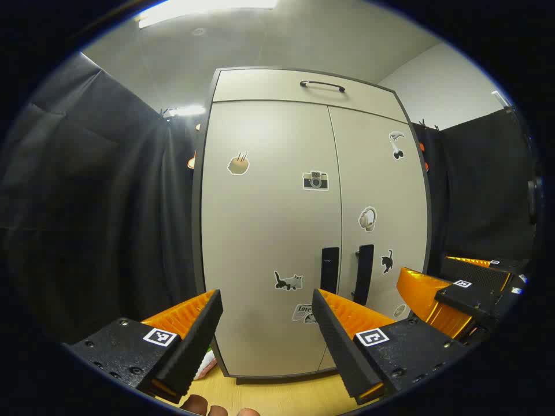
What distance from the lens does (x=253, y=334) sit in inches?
11.13

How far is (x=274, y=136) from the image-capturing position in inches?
12.19

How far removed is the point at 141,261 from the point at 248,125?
722 millimetres

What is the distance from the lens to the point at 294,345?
0.290 metres

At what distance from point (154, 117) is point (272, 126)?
81.5 cm

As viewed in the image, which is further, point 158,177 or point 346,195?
point 158,177

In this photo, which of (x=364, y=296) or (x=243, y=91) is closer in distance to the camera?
(x=364, y=296)

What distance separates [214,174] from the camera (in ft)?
0.962

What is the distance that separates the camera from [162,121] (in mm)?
781

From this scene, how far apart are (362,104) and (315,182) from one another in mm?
289

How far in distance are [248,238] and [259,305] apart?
141 mm

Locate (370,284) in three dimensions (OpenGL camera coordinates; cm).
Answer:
(19.1, -17.4, -31.1)

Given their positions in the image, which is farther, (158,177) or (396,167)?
(158,177)

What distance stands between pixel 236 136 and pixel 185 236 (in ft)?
2.147

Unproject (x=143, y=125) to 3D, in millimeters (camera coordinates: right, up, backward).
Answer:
(-619, 448, -614)

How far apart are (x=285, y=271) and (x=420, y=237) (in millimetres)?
318

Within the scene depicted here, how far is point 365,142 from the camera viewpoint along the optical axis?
32.9cm

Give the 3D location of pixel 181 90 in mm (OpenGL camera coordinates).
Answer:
(-761, 1095, -1058)

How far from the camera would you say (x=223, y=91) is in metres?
0.317

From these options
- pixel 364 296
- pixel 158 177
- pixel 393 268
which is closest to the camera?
pixel 364 296

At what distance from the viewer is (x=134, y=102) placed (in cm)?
50.1

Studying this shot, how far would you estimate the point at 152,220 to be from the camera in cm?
69.2

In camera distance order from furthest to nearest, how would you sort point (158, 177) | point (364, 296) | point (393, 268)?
point (158, 177) → point (393, 268) → point (364, 296)
